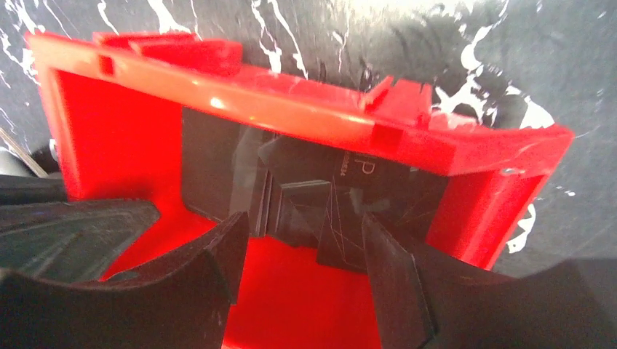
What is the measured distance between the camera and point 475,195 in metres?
0.115

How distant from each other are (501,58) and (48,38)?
0.558 ft

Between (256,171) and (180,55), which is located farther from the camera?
(256,171)

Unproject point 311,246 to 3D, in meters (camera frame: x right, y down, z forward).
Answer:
(0.002, 0.041, 0.191)

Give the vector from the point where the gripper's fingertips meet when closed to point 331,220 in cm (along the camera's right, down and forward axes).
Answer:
(1.4, 0.5, 2.9)

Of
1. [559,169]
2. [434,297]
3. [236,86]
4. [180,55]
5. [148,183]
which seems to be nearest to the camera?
[434,297]

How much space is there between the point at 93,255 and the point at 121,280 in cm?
8.6

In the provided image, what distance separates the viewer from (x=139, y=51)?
10.3cm

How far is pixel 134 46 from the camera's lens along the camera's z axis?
104 millimetres

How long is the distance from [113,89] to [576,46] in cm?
18.8

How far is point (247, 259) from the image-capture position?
18.1 cm

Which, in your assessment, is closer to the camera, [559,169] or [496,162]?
[496,162]

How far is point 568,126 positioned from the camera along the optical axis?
0.137 metres

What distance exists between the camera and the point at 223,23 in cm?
16.3

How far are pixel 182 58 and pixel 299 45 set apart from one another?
6.0 centimetres

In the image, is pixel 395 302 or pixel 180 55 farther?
pixel 180 55

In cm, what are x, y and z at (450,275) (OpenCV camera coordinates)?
(3.1, 2.2, 7.0)

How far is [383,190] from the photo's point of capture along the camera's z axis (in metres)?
0.161

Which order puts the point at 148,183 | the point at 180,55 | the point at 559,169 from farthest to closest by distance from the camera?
the point at 148,183 > the point at 559,169 > the point at 180,55

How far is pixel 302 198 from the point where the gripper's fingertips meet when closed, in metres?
0.030

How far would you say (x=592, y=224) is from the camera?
0.150m

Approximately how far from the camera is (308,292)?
170 millimetres

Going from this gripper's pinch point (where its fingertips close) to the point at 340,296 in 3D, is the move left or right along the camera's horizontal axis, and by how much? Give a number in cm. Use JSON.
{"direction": "right", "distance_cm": 1.9}

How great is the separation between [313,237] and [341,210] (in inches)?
1.05

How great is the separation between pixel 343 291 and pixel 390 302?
77 mm

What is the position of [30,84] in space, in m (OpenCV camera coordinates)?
(-0.197, -0.066, 0.221)

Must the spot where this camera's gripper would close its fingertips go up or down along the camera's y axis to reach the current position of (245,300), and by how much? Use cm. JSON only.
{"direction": "down", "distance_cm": 4.3}
